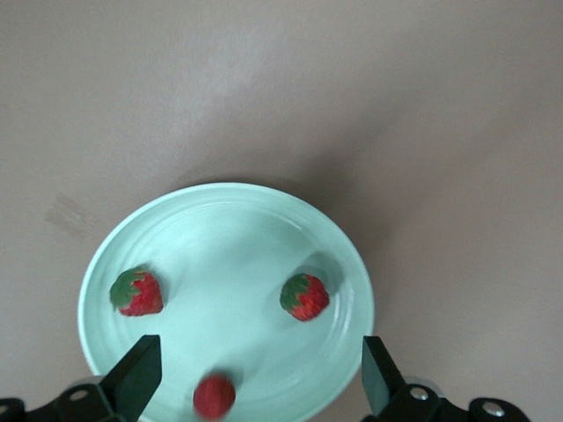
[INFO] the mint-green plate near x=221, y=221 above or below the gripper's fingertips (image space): above
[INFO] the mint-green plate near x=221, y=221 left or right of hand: left
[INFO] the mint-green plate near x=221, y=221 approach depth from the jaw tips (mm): 74
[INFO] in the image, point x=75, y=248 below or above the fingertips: above
